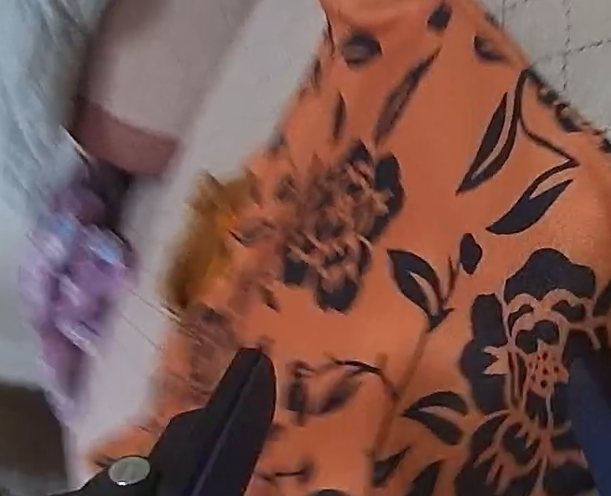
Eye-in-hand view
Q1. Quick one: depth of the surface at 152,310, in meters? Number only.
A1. 0.534

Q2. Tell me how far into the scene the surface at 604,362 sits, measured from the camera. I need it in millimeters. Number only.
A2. 97

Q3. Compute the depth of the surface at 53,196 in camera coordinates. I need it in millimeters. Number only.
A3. 640

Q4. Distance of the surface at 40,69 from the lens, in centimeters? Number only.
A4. 50.2

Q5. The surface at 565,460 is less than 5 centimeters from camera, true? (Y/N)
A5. N.

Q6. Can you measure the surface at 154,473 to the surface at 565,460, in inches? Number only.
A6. 3.3

